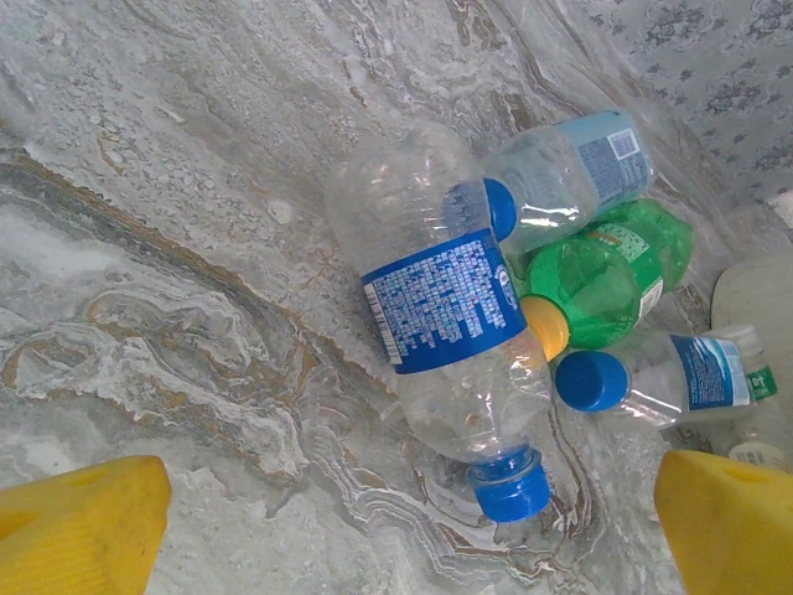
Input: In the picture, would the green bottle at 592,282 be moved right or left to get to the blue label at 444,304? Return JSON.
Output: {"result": "left"}
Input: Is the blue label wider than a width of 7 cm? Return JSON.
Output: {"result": false}
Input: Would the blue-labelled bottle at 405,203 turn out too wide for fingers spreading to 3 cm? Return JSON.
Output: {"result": true}
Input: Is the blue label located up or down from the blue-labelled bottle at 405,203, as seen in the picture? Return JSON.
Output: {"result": "down"}
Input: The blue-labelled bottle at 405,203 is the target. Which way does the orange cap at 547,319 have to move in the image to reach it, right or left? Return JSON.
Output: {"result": "left"}
